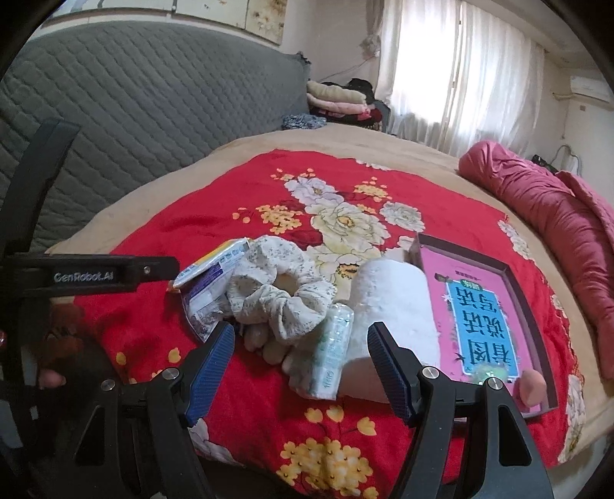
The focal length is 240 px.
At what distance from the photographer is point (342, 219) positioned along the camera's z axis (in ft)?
1.453

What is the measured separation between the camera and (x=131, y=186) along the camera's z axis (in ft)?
1.639

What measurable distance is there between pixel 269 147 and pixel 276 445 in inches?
34.04

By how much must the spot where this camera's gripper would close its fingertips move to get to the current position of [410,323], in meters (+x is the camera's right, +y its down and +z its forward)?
(0.085, 0.012, 0.044)

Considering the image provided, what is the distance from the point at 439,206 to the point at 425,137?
94.44 inches

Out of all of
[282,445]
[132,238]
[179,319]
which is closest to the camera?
[282,445]

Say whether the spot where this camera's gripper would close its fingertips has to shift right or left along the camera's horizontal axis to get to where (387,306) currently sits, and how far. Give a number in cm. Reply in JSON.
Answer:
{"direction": "right", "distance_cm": 6.9}

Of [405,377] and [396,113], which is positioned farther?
[396,113]

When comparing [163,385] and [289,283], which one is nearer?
[163,385]

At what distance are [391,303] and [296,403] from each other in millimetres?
122

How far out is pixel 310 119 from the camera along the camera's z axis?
1357 millimetres

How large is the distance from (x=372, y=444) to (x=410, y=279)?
16.2 cm

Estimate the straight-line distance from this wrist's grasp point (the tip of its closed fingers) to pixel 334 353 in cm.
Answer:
5.3

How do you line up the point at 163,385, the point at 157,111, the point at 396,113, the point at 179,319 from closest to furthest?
the point at 163,385 → the point at 179,319 → the point at 157,111 → the point at 396,113

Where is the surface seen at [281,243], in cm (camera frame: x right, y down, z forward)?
(-2.1, -1.9, 23.2)

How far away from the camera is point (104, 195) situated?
1.372 ft

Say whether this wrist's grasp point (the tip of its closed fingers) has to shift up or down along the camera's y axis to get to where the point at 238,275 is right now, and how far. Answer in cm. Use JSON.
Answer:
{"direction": "up", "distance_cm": 2.6}

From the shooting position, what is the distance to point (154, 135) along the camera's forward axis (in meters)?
0.523

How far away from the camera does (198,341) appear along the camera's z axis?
0.720 ft

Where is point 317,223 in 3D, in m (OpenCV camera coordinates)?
(0.025, -0.070, 0.417)

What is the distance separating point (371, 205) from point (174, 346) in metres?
0.466

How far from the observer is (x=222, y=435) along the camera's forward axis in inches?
6.54

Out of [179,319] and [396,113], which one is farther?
[396,113]

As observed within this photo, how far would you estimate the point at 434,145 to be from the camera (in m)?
2.248

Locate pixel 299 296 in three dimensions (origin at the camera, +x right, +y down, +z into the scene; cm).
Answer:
(-0.3, 2.8, 19.4)

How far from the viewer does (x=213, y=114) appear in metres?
0.740

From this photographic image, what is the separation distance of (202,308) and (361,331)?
6.01 inches
